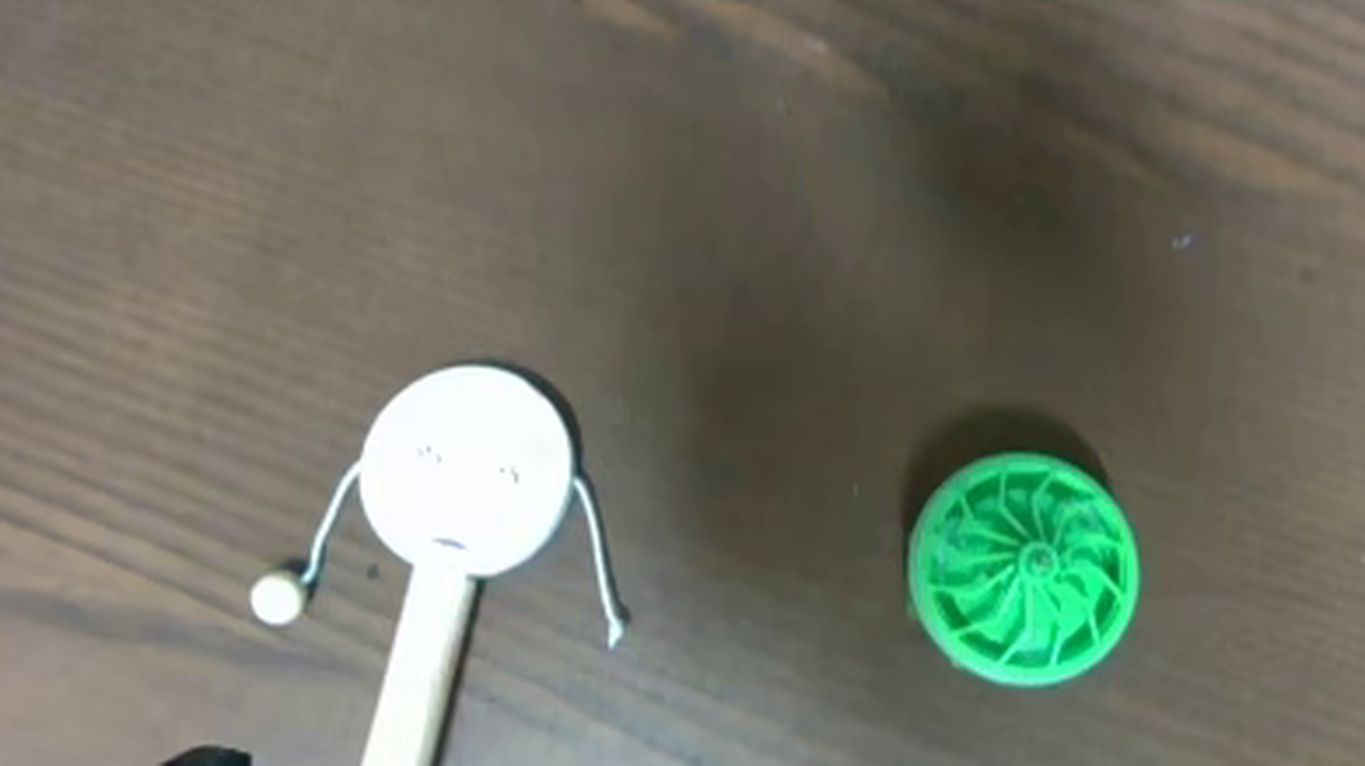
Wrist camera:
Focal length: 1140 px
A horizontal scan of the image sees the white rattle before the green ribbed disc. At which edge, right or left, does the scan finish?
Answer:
Right.
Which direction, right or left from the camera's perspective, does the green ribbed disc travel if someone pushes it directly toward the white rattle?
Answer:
Left.
